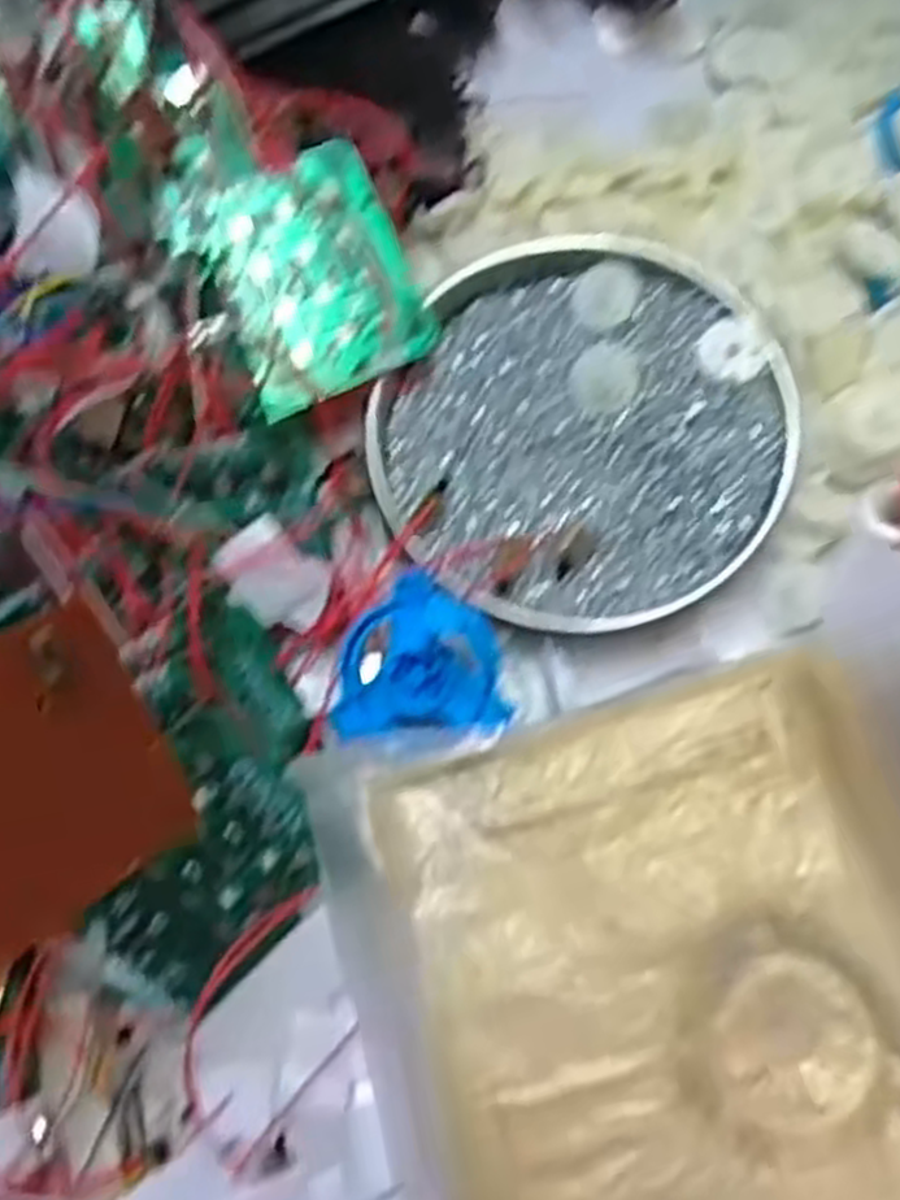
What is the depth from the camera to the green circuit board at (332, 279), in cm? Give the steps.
Opposite edges: (257, 171), (349, 393)
Physical size parallel to the image plane ~ 7.8 cm
Size in the image = sqrt((349 - 257)**2 + (393 - 171)**2) = 240 px
Focal length ~ 1040 px
Depth = focal length * physical size / size in the image = 1040 * 7.8 / 240 = 33.8 cm
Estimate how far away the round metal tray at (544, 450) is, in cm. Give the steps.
Opposite edges: (363, 434), (801, 434)
Physical size parallel to the image plane ~ 14.6 cm
Size in the image = 801 - 363 = 438 px
Depth = focal length * physical size / size in the image = 1040 * 14.6 / 438 = 34.7 cm
